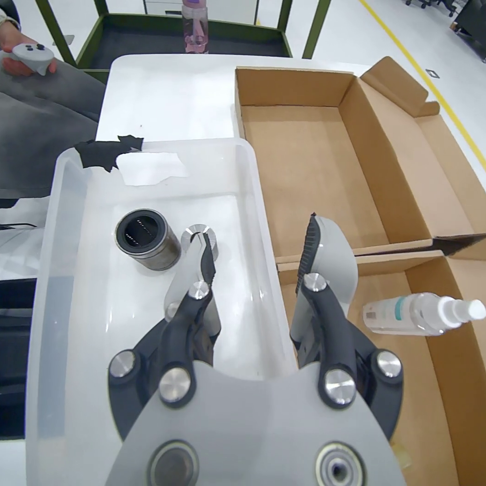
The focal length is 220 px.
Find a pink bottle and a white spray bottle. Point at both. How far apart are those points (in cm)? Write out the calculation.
Pink bottle: at (194, 28), depth ≈ 63.4 cm
White spray bottle: at (422, 313), depth ≈ 19.4 cm
Offset across the image ≈ 78.7 cm
Depth offset = 63.4 − 19.4 = 44.0 cm
Straight-line distance = √(offset across the image² + depth offset²) = √(78.7² + 44.0²) = 90.2 cm
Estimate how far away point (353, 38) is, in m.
1.80
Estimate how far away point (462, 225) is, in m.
0.36
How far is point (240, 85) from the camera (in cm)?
36.3
